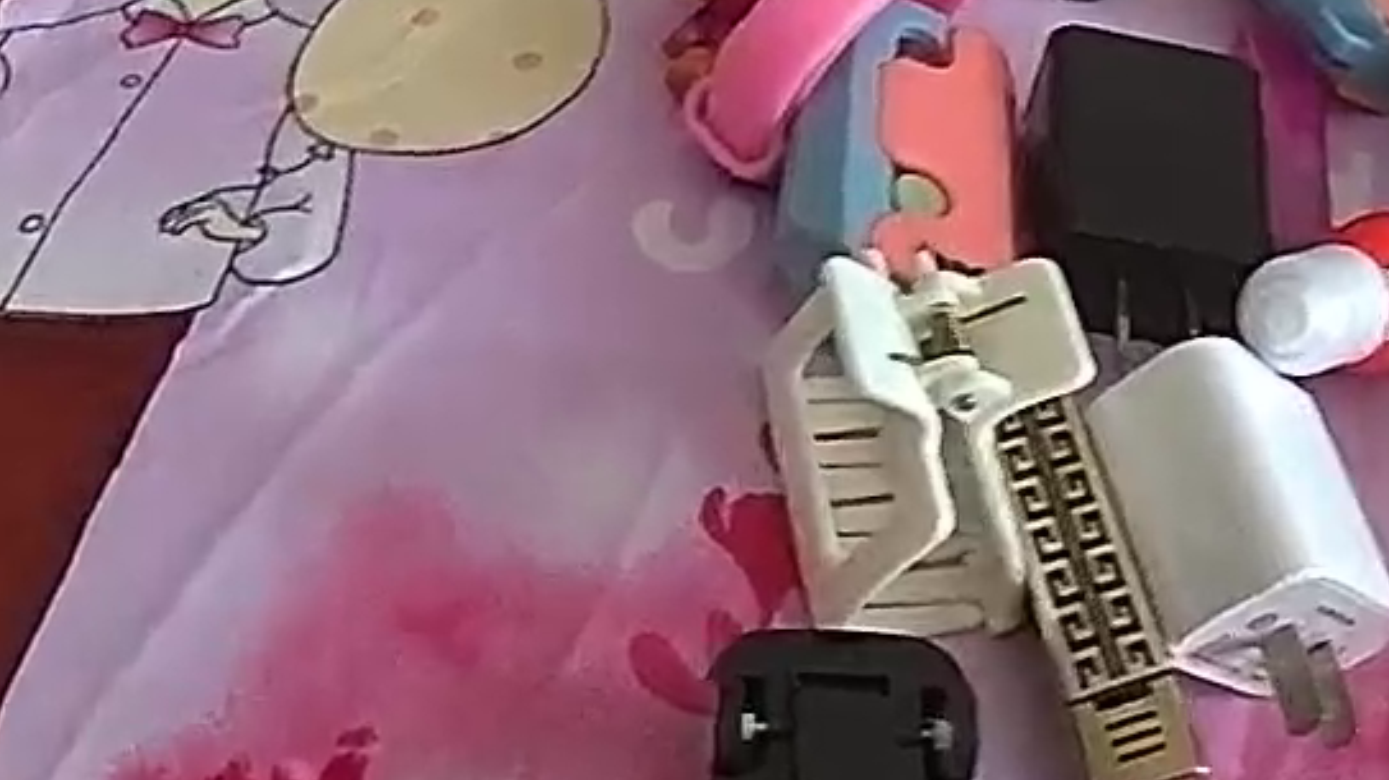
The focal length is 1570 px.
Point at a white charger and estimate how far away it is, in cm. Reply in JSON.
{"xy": [1264, 522], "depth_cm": 21.2}
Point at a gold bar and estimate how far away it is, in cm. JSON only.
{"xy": [1114, 635], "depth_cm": 21.5}
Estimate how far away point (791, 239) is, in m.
0.25
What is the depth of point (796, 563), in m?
0.23
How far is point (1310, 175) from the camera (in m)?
0.30
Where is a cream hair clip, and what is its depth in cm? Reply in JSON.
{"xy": [891, 433], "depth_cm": 22.2}
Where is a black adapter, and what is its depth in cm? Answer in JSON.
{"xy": [1147, 177], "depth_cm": 26.7}
